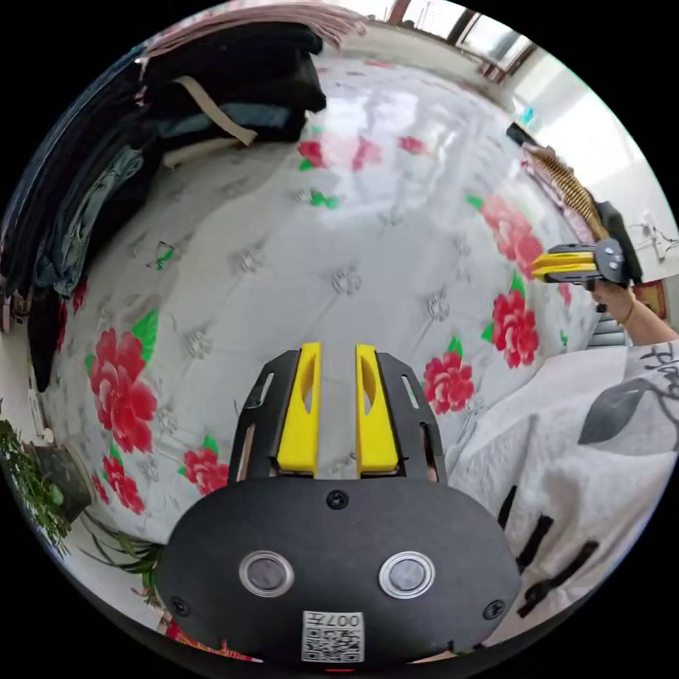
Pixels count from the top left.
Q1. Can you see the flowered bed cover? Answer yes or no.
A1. yes

